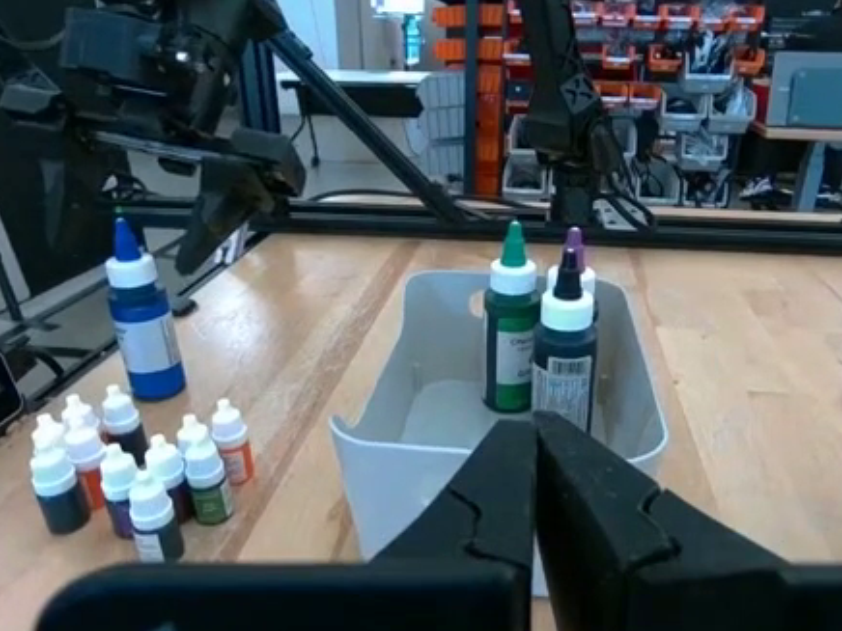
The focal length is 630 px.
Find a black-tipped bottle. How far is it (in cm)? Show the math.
Location: (564, 356)
Edge pixels: (535, 339), (595, 339)
Size in the image = 595 - 535 = 60 px
Physical size ≈ 3.1 cm
Distance from the camera = focal length × physical size / size in the image = 630 × 3.1 / 60 = 32.5 cm
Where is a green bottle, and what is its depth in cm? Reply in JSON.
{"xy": [512, 298], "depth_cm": 36.7}
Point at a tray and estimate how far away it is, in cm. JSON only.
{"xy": [425, 419], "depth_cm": 39.8}
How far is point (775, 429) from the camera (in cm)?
39.3
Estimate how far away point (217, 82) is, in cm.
40.0
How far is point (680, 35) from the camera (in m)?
2.028
